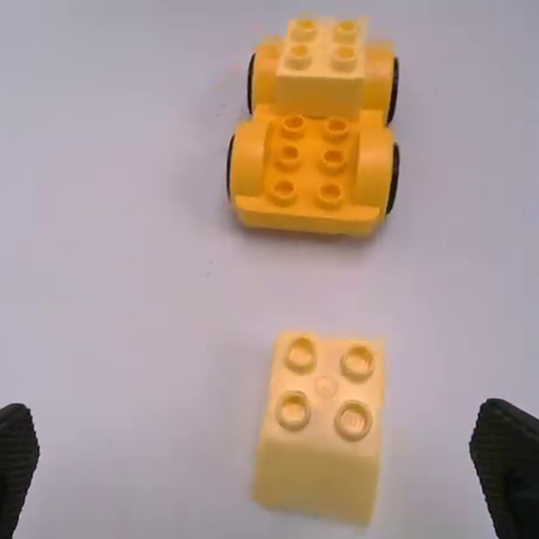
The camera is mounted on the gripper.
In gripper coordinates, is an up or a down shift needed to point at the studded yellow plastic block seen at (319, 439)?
down
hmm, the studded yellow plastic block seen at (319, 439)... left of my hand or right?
right
